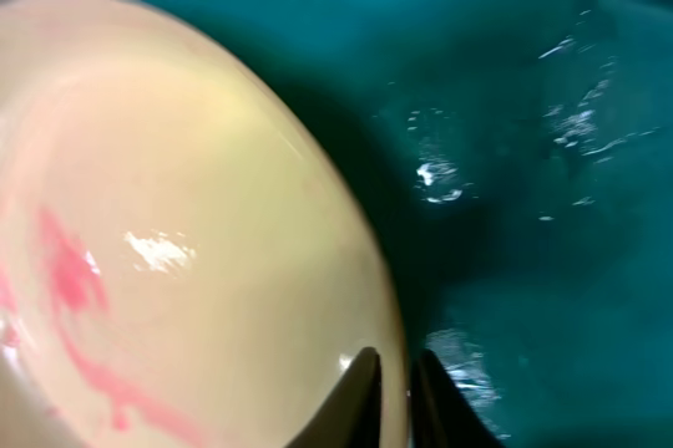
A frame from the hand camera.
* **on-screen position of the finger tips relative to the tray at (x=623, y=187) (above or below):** below
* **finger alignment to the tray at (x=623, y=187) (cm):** right 5.8, up 3.7
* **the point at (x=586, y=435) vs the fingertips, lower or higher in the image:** lower
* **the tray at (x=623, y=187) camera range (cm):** 10.2
